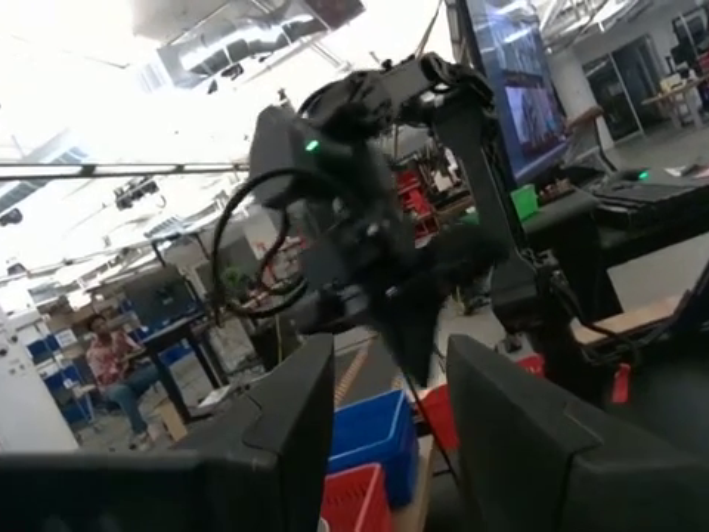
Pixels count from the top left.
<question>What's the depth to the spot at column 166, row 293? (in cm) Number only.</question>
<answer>405.7</answer>
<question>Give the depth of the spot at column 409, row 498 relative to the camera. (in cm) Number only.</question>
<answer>45.8</answer>
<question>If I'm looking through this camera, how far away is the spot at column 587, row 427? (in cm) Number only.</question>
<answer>6.4</answer>
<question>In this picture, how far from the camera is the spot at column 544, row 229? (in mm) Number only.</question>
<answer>968</answer>
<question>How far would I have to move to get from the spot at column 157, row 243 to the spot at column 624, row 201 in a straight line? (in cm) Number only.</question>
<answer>406.2</answer>
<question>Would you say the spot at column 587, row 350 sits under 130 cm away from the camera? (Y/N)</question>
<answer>Y</answer>
